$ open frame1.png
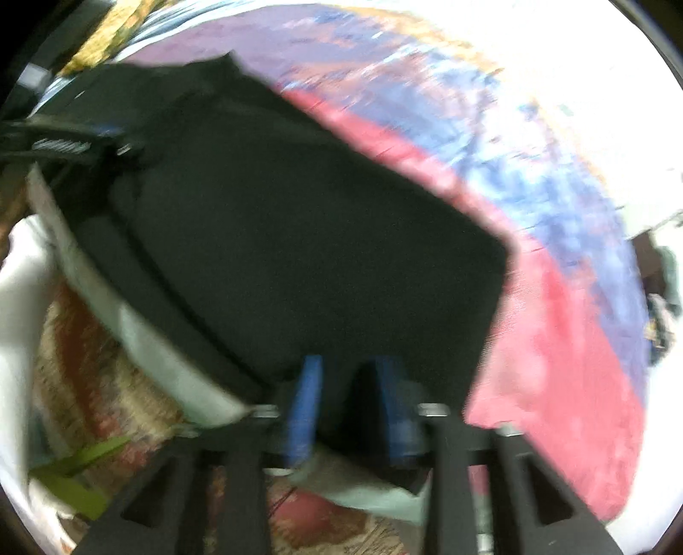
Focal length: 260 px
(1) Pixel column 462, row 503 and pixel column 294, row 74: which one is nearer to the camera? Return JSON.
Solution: {"value": "pixel column 462, row 503"}
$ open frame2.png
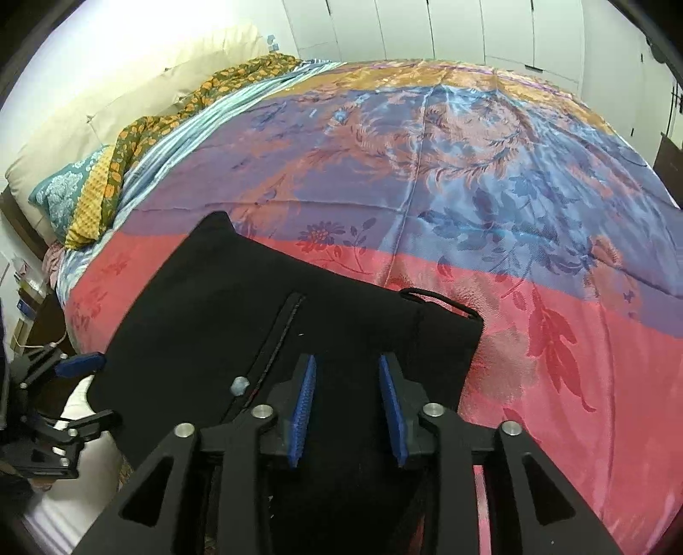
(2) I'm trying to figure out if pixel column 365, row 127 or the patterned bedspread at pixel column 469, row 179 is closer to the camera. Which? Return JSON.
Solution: {"value": "patterned bedspread at pixel column 469, row 179"}
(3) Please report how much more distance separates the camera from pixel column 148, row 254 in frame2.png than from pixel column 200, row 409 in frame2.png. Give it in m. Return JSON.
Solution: {"value_m": 0.202}
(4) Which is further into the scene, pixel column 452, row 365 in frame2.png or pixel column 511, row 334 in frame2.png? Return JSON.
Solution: {"value": "pixel column 511, row 334 in frame2.png"}
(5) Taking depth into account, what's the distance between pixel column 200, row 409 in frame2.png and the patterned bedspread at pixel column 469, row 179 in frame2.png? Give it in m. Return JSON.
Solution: {"value_m": 0.347}
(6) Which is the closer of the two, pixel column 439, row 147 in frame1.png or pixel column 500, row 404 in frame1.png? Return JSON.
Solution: {"value": "pixel column 500, row 404 in frame1.png"}
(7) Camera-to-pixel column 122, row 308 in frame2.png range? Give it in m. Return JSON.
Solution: {"value_m": 0.268}
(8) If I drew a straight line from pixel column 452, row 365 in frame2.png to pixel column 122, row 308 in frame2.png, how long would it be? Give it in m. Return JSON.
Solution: {"value_m": 0.392}
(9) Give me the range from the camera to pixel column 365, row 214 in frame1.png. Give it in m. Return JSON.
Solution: {"value_m": 0.153}
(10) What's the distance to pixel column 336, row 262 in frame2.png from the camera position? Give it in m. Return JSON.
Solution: {"value_m": 0.238}
